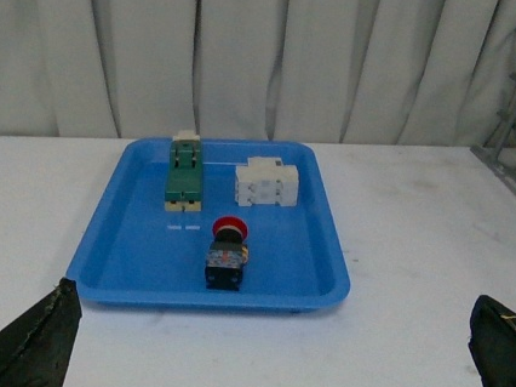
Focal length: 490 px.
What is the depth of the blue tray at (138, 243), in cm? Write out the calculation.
Actual size ~ 26.4 cm
Edges: (93, 218), (336, 230)
Size in the image = sqrt((336 - 93)**2 + (230 - 218)**2) = 243 px
Depth = focal length * actual size / size in the image = 490 * 26.4 / 243 = 53.2 cm
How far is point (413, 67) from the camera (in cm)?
69.2
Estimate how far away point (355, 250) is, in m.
0.542
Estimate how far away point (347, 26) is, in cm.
65.0
